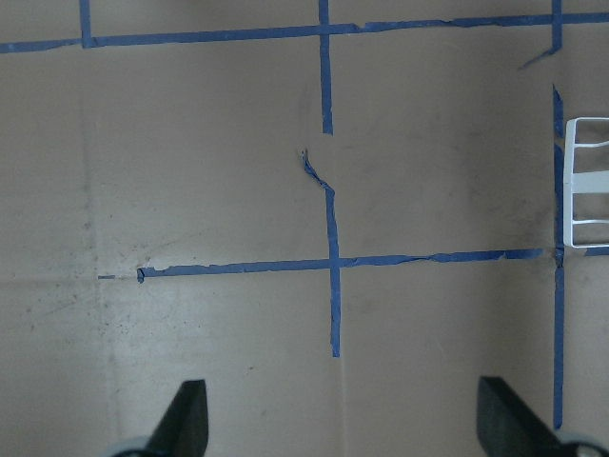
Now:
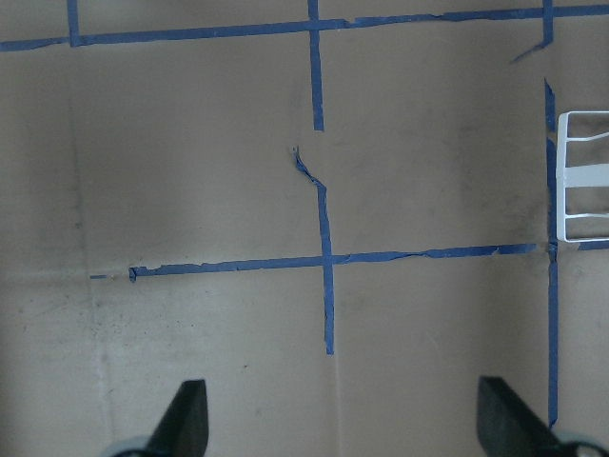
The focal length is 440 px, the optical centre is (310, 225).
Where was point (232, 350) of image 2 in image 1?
[239, 352]
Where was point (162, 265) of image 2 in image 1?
[170, 266]
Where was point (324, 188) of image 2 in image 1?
[333, 192]
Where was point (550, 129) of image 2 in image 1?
[558, 134]
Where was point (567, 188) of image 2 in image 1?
[574, 194]
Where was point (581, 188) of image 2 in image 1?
[589, 195]
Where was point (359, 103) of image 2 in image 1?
[368, 107]
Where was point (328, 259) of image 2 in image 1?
[335, 262]
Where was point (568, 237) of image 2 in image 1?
[575, 243]
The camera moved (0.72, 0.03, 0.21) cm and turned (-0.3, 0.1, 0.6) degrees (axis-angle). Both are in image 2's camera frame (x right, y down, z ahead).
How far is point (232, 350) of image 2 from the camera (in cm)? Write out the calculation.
In image 1: (239, 352)
Lens distortion: small
Without the rotation = (239, 352) rotated by (0.3, -0.1, -0.6) degrees = (240, 350)
Parallax in x = 240 - 232 = 8 px, too small to triangulate
Estimated depth ~ 46.8 cm
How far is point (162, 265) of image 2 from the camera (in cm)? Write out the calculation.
In image 1: (170, 266)
Lens distortion: small
Without the rotation = (170, 266) rotated by (0.3, -0.1, -0.6) degrees = (170, 265)
Parallax in x = 170 - 162 = 8 px, too small to triangulate
Estimated depth ~ 46.0 cm
